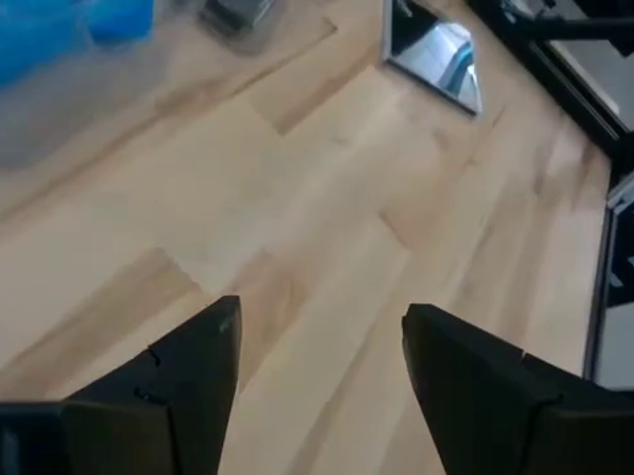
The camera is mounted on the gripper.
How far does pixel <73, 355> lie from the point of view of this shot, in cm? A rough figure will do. 19 cm
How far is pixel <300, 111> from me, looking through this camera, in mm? 346 mm
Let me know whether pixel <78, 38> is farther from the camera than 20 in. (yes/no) no
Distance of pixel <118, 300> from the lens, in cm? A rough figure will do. 21 cm
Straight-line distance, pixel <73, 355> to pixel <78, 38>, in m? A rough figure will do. 0.19 m
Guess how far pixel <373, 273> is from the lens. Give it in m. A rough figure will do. 0.32 m
